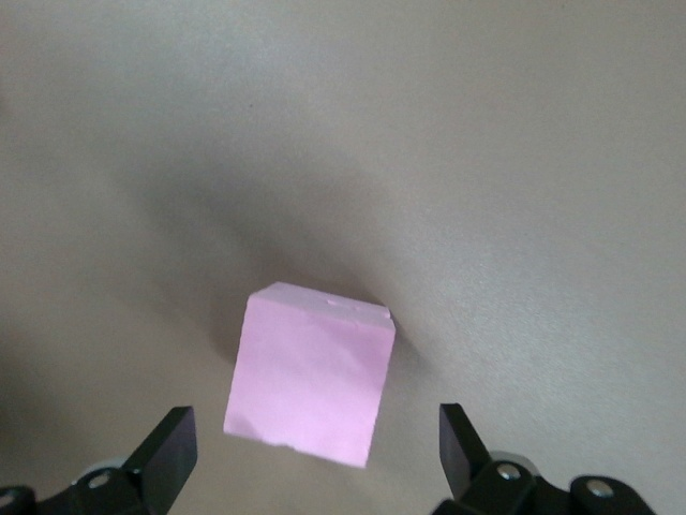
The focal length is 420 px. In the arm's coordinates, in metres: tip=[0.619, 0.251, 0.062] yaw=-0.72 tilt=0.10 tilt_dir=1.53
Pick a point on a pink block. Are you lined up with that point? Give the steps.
Pink block: at (311, 370)
Where the gripper would land: (319, 405)
Gap right in the picture ≈ -0.003 m
Gap up in the picture ≈ 0.014 m
Picture right, in the arm's axes = (cos(yaw), sin(yaw)) = (cos(-0.72), sin(-0.72)) = (0.752, -0.659)
Picture up, in the arm's axes = (-sin(yaw), cos(yaw)) = (0.659, 0.752)
Move = gap right × picture right + gap up × picture up = -0.003 × (0.752, -0.659) + 0.014 × (0.659, 0.752) = (0.007, 0.013) m
Target = tip + move = (0.619, 0.251) + (0.007, 0.013) = (0.626, 0.264) m
Distance to move = √(0.007² + 0.013²) = 0.015 m
Lined up (within 0.02 m)? 0.015 < 0.02, so yes
